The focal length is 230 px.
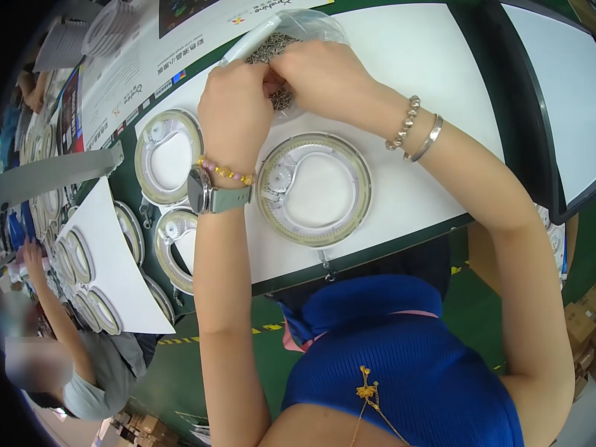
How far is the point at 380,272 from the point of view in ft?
1.213

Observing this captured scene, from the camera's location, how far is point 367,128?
0.543ft

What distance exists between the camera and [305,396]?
0.596 feet

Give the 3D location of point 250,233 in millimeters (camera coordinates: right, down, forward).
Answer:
(-64, 13, 306)

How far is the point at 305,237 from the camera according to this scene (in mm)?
266

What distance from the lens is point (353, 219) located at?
0.251 metres

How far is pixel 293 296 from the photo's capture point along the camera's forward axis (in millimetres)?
459

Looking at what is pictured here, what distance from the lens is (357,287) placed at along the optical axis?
1.192ft

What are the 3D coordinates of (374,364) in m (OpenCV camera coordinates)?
(0.069, 0.137, 0.181)

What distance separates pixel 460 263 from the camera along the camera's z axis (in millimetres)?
1011

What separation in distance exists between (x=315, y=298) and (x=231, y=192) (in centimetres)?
30.0

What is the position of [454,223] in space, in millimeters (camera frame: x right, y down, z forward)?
(210, -2, 257)

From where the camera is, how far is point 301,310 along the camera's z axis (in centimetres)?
43.3
